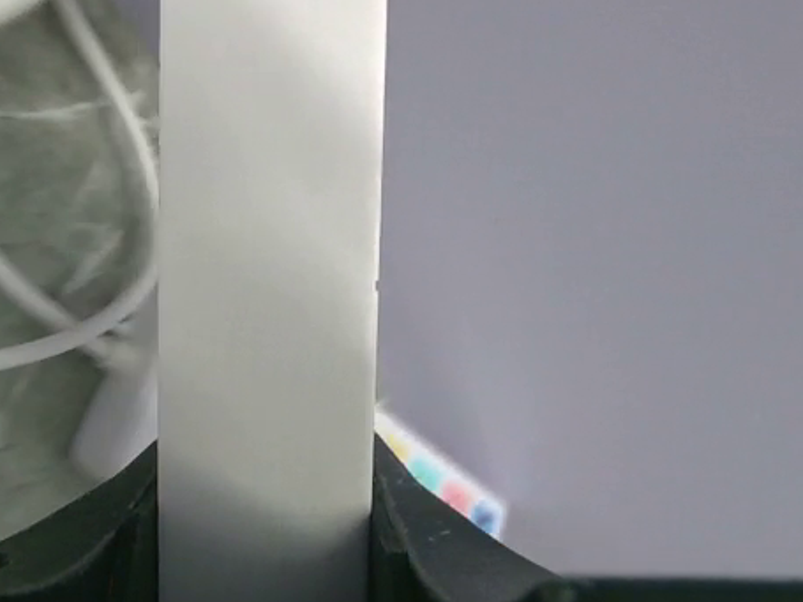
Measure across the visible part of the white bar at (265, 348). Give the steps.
True size ≈ 3.0 cm
Endpoints: (161, 347), (375, 351)
Size in pixels = √((375 − 161)² + (351 − 347)²) = 214 px
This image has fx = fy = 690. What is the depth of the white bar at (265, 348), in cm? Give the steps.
Depth = focal length × true size / size in pixels = 690 × 3.0 / 214 = 9.7 cm
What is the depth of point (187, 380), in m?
0.10
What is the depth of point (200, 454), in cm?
9.8
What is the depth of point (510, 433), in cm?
36.8
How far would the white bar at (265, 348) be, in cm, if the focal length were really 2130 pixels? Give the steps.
Depth = focal length × true size / size in pixels = 2130 × 3.0 / 214 = 29.9 cm
